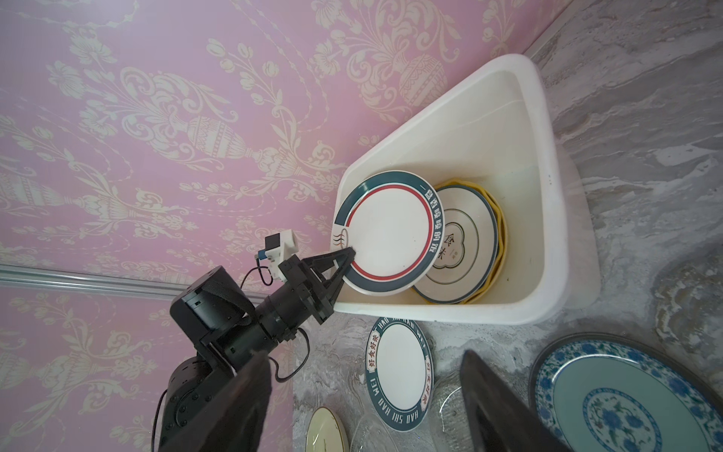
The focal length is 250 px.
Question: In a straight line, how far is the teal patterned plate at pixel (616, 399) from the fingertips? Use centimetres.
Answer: I'd put it at 31.4 centimetres.

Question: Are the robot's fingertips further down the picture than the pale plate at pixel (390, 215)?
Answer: Yes.

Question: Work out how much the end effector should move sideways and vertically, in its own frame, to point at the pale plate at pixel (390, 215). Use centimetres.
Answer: Aligning the claw with the pale plate at pixel (390, 215) in the gripper's frame takes 4.1 centimetres right and 7.8 centimetres down.

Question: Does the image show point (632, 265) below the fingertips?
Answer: No.

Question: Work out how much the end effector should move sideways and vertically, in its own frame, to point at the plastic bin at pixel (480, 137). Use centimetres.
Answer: The alignment correction needed for the plastic bin at pixel (480, 137) in the tool frame is 14.9 centimetres right and 3.4 centimetres up.

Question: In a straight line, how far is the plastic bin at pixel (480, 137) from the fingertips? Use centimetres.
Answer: I'd put it at 31.3 centimetres.

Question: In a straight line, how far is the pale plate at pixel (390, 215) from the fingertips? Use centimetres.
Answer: I'd put it at 30.5 centimetres.

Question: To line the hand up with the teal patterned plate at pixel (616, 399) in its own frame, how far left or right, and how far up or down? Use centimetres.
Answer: Move the gripper 24.9 centimetres right and 16.9 centimetres down.

